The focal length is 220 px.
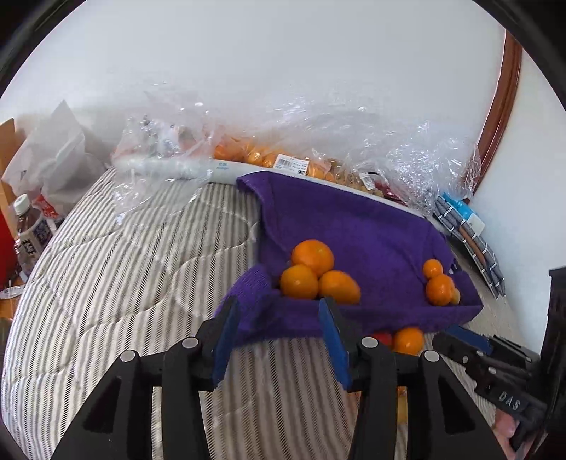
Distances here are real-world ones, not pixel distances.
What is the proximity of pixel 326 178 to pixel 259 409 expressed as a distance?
0.355m

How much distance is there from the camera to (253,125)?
370mm

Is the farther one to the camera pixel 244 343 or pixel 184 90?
pixel 184 90

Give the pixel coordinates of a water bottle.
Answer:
[30, 230]

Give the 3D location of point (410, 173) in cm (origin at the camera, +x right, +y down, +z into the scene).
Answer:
(27.6, -15.0, 38.5)

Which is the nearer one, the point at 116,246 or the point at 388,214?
the point at 116,246

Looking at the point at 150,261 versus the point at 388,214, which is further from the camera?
the point at 388,214

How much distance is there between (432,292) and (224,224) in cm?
26.8

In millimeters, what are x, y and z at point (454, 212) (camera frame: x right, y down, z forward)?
(389, -72, 368)

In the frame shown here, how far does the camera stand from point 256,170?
29.7 cm

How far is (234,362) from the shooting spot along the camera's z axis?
0.451 feet

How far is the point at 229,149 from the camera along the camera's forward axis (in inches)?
13.94

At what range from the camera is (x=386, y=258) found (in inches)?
10.64

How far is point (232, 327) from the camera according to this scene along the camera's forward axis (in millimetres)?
98

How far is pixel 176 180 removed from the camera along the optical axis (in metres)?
0.285

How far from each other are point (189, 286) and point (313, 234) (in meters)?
0.158

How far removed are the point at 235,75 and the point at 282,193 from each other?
0.265m

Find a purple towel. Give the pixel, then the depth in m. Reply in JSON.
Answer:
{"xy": [354, 226], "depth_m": 0.303}

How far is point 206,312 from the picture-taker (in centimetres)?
16.0
